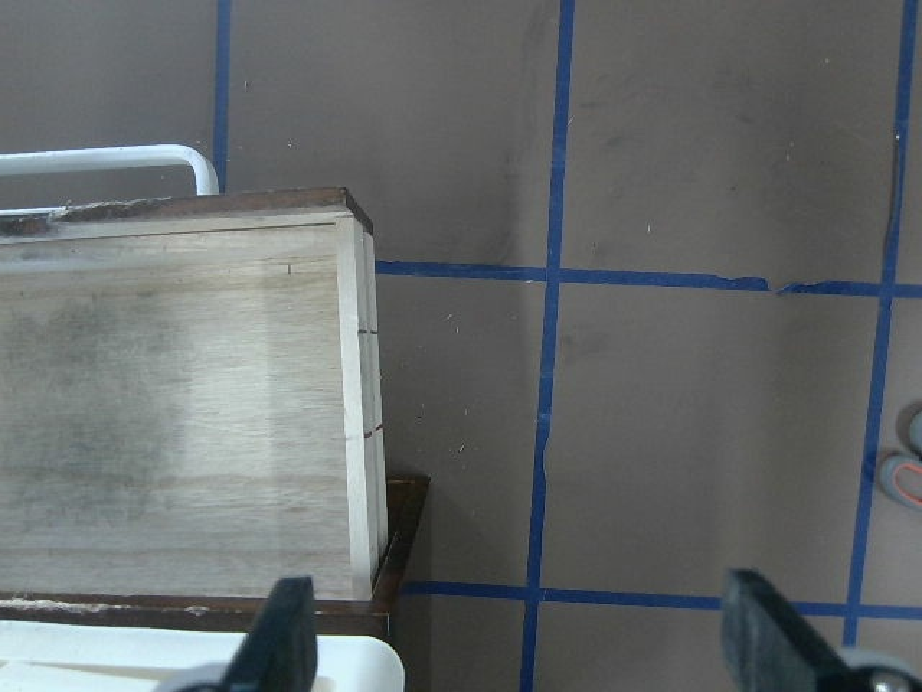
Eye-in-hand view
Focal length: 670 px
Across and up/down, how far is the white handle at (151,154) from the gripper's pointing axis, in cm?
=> 17.3 left, 13.7 up
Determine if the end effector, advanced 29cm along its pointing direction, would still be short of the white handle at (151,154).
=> no
